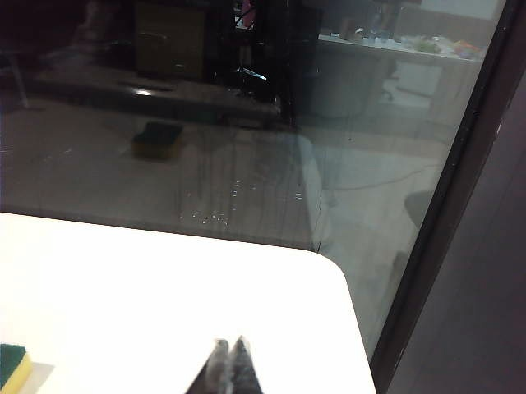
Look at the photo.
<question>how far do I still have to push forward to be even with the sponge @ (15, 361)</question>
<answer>0.103m</answer>
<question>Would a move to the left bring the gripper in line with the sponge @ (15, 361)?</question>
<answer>Yes</answer>
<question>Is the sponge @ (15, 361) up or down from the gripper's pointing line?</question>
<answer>Down</answer>
